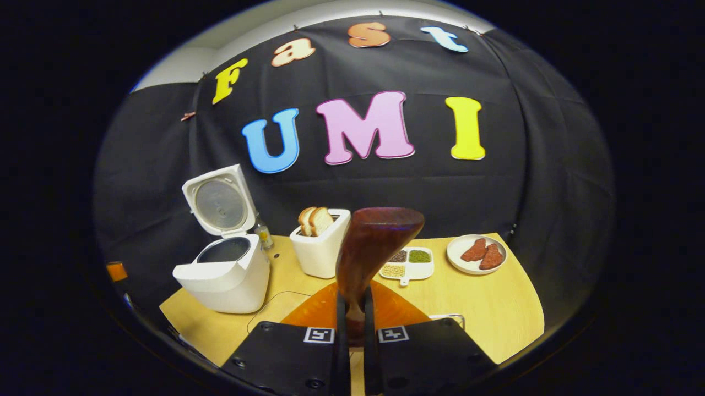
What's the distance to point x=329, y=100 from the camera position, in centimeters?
approximately 59.9cm
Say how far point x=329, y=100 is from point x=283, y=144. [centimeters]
approximately 29.0cm
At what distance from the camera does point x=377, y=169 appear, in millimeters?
approximately 664mm
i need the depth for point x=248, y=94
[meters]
approximately 0.593m
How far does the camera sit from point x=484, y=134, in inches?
approximately 20.3in
